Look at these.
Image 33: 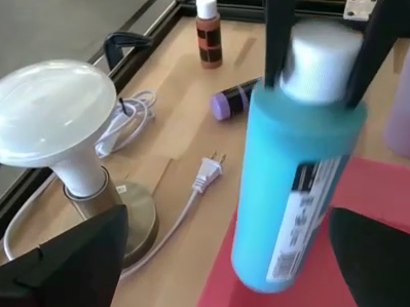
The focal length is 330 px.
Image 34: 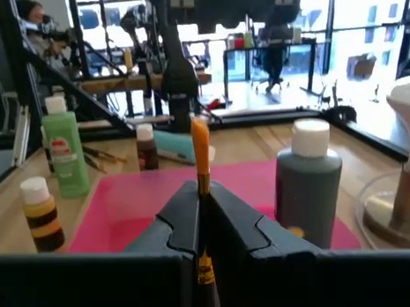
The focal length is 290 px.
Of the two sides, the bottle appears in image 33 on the right.
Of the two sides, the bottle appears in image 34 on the right.
